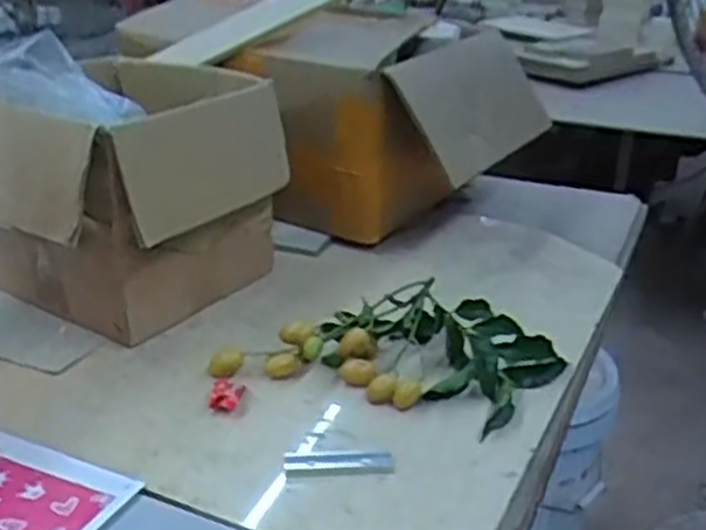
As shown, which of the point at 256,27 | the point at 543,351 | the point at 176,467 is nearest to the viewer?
the point at 176,467

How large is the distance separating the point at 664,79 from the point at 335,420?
5.190 feet

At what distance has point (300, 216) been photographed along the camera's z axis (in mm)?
960

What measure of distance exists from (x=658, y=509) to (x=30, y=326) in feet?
4.21

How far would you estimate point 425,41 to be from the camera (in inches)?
38.75

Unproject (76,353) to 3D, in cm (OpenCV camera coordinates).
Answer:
(-24.6, 7.8, 74.8)

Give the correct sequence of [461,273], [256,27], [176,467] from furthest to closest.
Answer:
[256,27], [461,273], [176,467]

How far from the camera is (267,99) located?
0.80m

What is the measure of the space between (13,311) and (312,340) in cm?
31.8

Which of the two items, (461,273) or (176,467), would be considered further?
(461,273)

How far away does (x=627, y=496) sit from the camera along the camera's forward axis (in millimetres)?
1677

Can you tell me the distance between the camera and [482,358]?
0.68m

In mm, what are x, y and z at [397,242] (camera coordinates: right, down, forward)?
(50, -26, 962)

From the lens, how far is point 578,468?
1318mm

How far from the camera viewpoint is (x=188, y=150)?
0.76 m

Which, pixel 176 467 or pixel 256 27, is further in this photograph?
pixel 256 27

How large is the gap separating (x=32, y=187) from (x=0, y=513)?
271mm

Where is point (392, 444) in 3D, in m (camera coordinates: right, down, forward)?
(0.030, 0.134, 0.631)

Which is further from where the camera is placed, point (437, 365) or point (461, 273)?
point (461, 273)

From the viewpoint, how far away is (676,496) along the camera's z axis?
167.9 centimetres

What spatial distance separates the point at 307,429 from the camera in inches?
25.75

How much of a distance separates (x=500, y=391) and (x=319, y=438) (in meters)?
0.16

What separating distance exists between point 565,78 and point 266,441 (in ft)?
4.91
